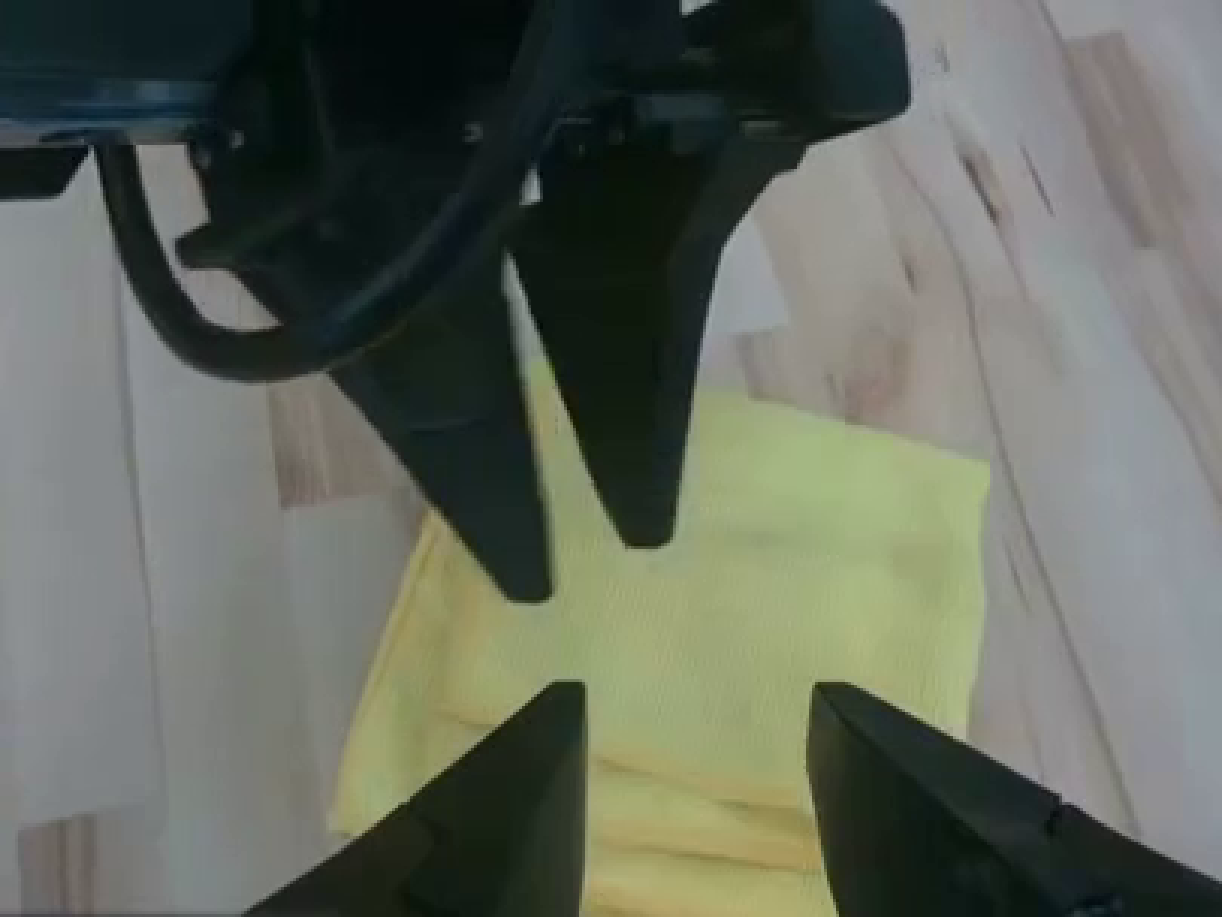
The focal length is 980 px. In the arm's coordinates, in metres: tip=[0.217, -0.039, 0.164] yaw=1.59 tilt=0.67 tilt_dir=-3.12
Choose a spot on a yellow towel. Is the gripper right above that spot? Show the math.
Yellow towel: pixel (816, 586)
Where the gripper would land: (648, 806)
Error right in the image ~ 0.048 m
Error up in the image ~ 0.062 m
Image right, in the arm's axes = (cos(yaw), sin(yaw)) = (cos(1.59), sin(1.59)) = (-0.019, 1.000)
Image up, in the arm's axes = (-sin(yaw), cos(yaw)) = (-1.000, -0.019)
Move = error right * image right + error up * image up = 0.048 * (-0.019, 1.000) + 0.062 * (-1.000, -0.019) = (-0.063, 0.047) m
Goal = tip + move = (0.217, -0.039) + (-0.063, 0.047) = (0.154, 0.008) m
Distance to move = sqrt((-0.063)**2 + 0.047**2) = 0.079 m
Lined up (within 0.02 m)? 0.079 >= 0.02, so no
